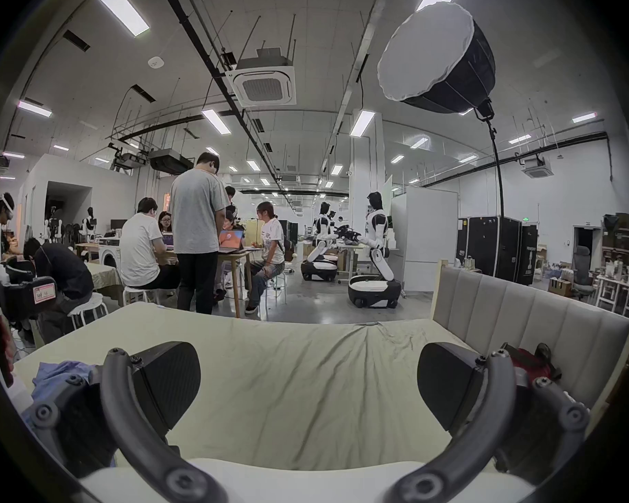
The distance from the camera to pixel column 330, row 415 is 42.9 cm.
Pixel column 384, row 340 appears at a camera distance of 85.6 cm.
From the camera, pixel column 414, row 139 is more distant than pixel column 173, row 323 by 500.5 cm.
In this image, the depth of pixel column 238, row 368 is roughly 60.8 cm.
